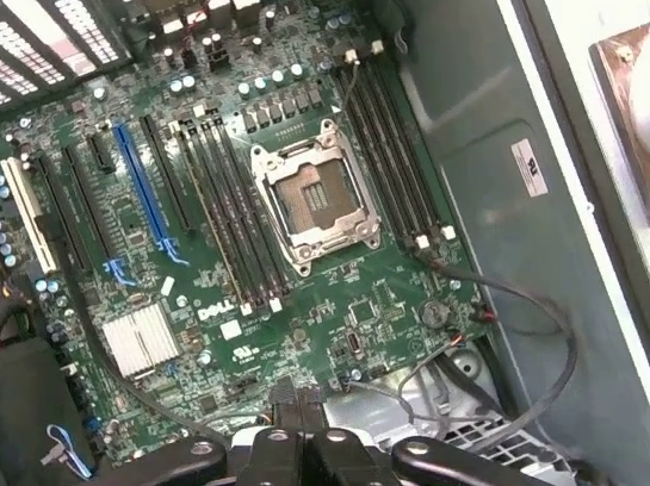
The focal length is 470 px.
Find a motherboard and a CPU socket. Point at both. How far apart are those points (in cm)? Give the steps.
Motherboard: at (239, 192), depth ≈ 34.9 cm
CPU socket: at (313, 186), depth ≈ 34.9 cm
Difference in the image plane ≈ 5.5 cm
Depth difference = 34.9 − 34.9 = 0.0 cm
Straight-line distance = √(difference in the image plane² + depth difference²) = √(5.5² + 0.0²) = 5.5 cm
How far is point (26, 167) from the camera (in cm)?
33.2
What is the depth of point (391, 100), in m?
0.348
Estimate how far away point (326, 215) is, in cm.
34.9
